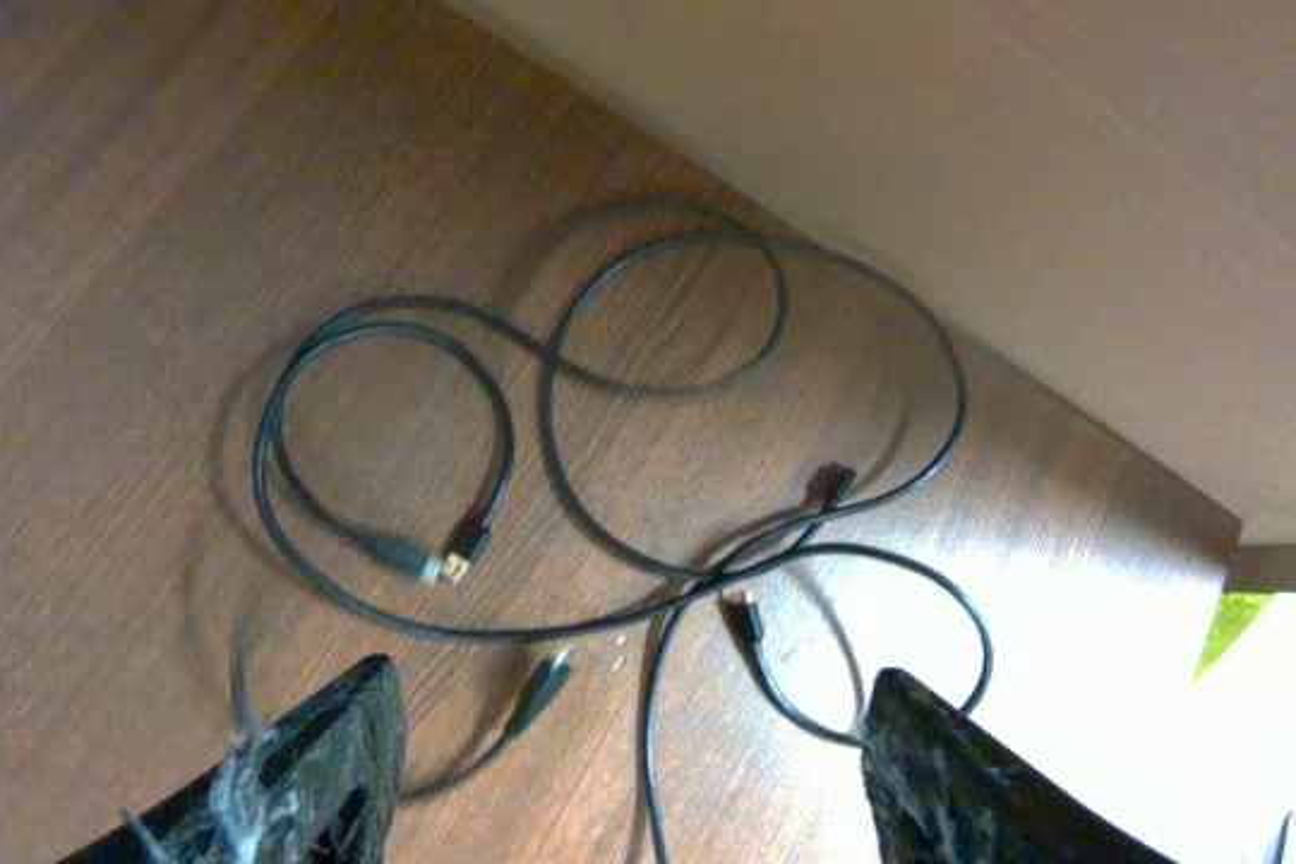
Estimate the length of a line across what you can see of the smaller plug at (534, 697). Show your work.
Real span ≈ 5.5 cm
Opposite edges: (506, 736), (572, 648)
Span in pixels = √((572 - 506)² + (736 - 648)²) = 110 px
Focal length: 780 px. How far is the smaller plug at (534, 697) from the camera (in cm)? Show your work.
Distance from the camera = focal length × real span / span in pixels = 780 × 5.5 / 110 = 39.0 cm
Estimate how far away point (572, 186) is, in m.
0.468
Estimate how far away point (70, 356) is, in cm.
39.7
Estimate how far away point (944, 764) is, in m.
0.071
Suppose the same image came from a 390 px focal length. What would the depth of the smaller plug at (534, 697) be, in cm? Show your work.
Distance from the camera = focal length × real span / span in pixels = 390 × 5.5 / 110 = 19.5 cm
